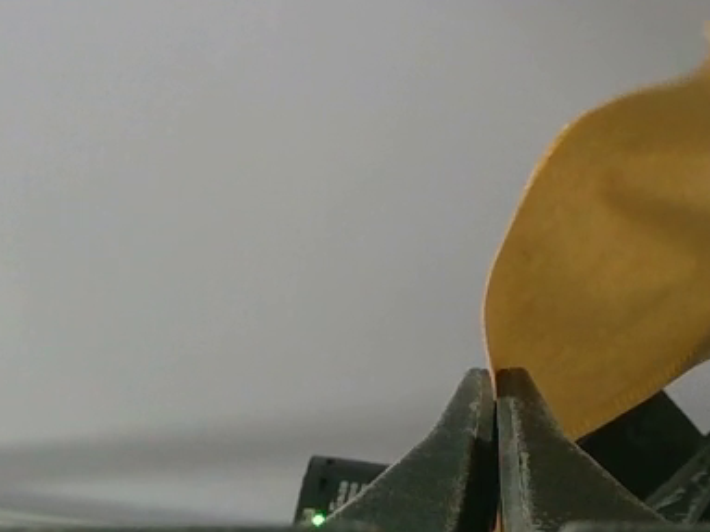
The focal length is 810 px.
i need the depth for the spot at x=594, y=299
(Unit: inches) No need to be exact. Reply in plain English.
Along the camera's viewing axis, the spot at x=594, y=299 is 6 inches out.
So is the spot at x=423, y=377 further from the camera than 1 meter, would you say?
nope
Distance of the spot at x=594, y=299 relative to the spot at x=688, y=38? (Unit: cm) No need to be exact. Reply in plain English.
Measured point to point, the spot at x=688, y=38 and the spot at x=594, y=299 are 51 centimeters apart.
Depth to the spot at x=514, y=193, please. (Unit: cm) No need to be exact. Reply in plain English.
From where the picture was taken, the spot at x=514, y=193 is about 64 centimeters away.
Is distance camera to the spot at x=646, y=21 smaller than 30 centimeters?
nope
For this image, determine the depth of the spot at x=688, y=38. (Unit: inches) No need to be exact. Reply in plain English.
The camera sees the spot at x=688, y=38 at a depth of 23 inches.
